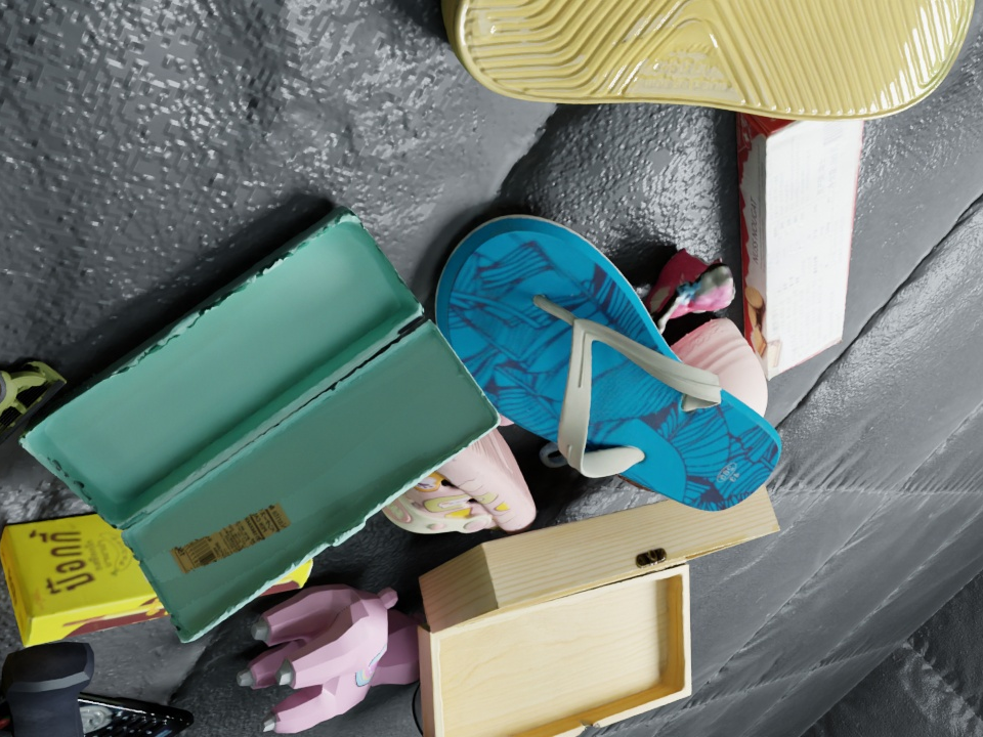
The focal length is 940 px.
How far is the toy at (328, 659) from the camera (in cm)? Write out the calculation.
Endpoints: (237, 676), (417, 676)
Physical span ≈ 13.5 cm
Span in the image = 417 − 237 = 180 px
Distance from the camera = focal length × physical span / span in the image = 940 × 13.5 / 180 = 70.5 cm
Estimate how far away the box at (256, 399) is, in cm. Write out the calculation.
Endpoints: (101, 518), (415, 296)
Physical span ≈ 18.7 cm
Span in the image = √((415 − 101)² + (518 − 296)²) = 385 px
Distance from the camera = focal length × physical span / span in the image = 940 × 18.7 / 385 = 45.7 cm
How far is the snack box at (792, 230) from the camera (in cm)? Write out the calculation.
Endpoints: (786, 120), (771, 377)
Physical span ≈ 18.4 cm
Span in the image = √((786 − 771)² + (377 − 120)²) = 257 px
Distance from the camera = focal length × physical span / span in the image = 940 × 18.4 / 257 = 67.3 cm
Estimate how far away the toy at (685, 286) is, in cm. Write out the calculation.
Endpoints: (647, 303), (731, 271)
Physical span ≈ 6.1 cm
Span in the image = √((731 − 647)² + (303 − 271)²) = 90 px
Distance from the camera = focal length × physical span / span in the image = 940 × 6.1 / 90 = 63.7 cm
